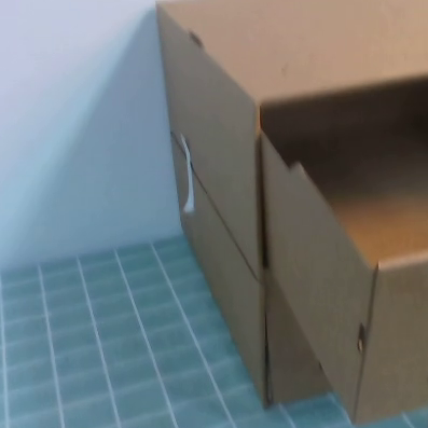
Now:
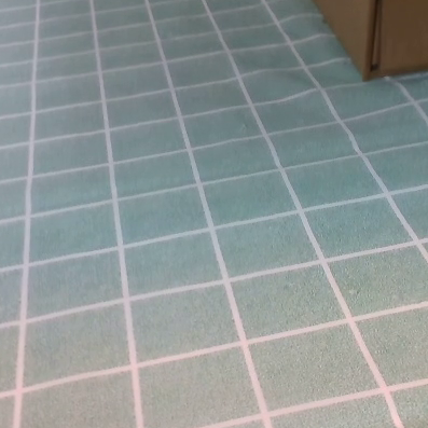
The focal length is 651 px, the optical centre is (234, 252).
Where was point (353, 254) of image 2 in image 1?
out of view
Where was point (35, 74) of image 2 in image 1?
[7, 412]
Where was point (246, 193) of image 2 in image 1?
out of view
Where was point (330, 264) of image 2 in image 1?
out of view
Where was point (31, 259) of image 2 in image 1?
out of view
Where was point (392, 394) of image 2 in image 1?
out of view
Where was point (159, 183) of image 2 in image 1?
out of view
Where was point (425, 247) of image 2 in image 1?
out of view
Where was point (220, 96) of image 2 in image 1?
out of view
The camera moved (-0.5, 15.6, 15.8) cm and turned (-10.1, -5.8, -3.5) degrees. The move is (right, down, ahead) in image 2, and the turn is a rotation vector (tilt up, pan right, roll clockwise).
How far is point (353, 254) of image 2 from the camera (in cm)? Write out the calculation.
Match in image 1: out of view, so can't triangulate
Depth ≈ 31.4 cm
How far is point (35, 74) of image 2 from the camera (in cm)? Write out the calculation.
Match in image 1: (7, 412)
Lens distortion: small
Corrected for the turn = (7, 412) rotated by (10.1, 5.8, 3.5) degrees = (78, 280)
Shift in y = 280 - 74 = 206 px
Pixels from centre = 280 - 252 = 28 px
Depth = (focal length × move down - pixels from centre × move ahead) / shift = (651 × 15.6 - 28 × 15.8) / 206 = (10155.6 - 442.4) / 206 = 9713.2 / 206 = 47.2 cm
